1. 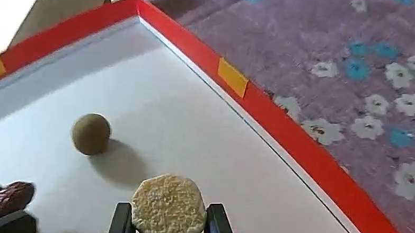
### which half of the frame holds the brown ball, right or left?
left

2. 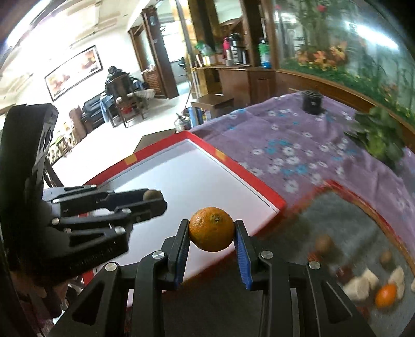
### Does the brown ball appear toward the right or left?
right

